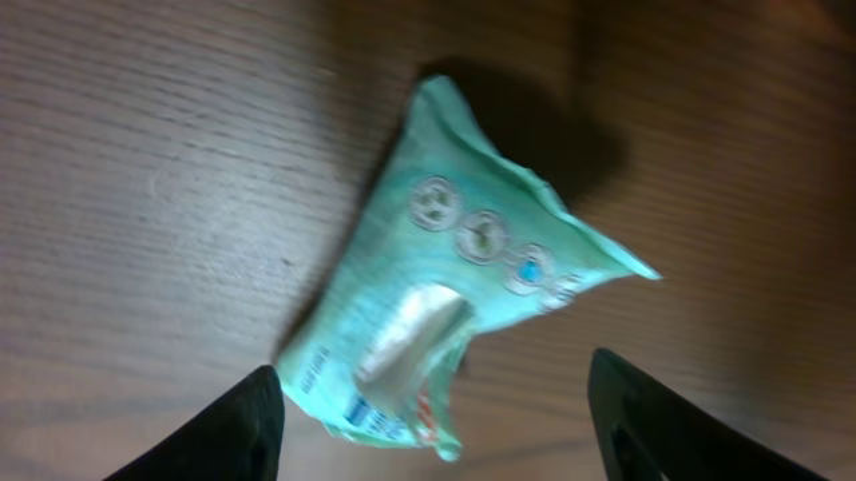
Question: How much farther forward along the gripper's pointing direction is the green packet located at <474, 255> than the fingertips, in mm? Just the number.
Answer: 30

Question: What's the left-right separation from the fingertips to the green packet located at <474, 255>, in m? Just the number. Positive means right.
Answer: 0.013

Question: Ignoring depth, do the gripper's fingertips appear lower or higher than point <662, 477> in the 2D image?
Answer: higher

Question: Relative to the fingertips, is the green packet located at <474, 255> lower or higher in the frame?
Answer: higher

